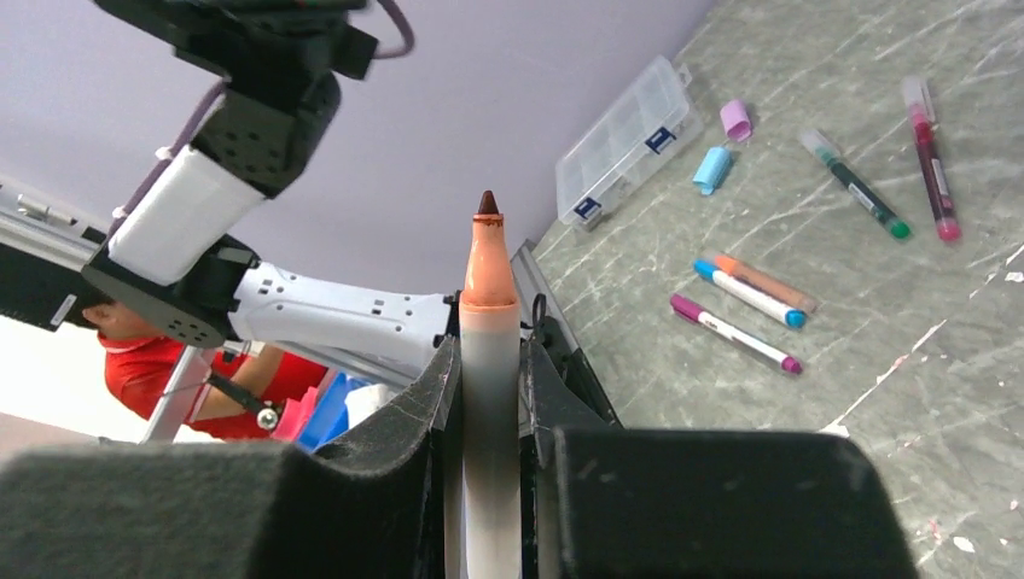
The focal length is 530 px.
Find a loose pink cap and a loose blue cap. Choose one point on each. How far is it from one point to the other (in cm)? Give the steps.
Loose pink cap: at (736, 118), depth ≈ 50.4 cm
Loose blue cap: at (711, 169), depth ≈ 50.1 cm
Gap across the image ≈ 5.6 cm
Depth gap = 50.4 - 50.1 = 0.3 cm
Distance = sqrt(gap across the image^2 + depth gap^2) = sqrt(5.6^2 + 0.3^2) = 5.6 cm
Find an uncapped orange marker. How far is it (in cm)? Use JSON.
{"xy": [489, 399], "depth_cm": 11.9}
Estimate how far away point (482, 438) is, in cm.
11.9
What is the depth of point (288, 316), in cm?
46.8
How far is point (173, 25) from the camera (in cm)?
26.3
